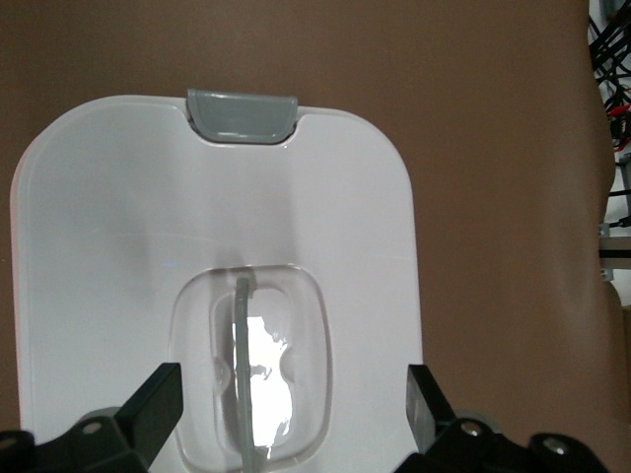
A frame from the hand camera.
The estimated depth of the handle seen at [246, 373] from the camera is 0.214 m.
The straight-line distance between the point at [595, 46] and the point at [437, 425] is 0.639 m.
Of the point at [437, 425] and the point at [349, 92], the one in front from the camera's view is the point at [437, 425].
Between the point at [572, 451] and the point at [400, 61], the one more in the foreground is the point at [572, 451].
The point at [37, 229] lies at roughly 0.195 m from the camera.
The point at [595, 46] sits 0.533 m from the camera.
The range from the camera to the point at [501, 95] is 0.473 m.
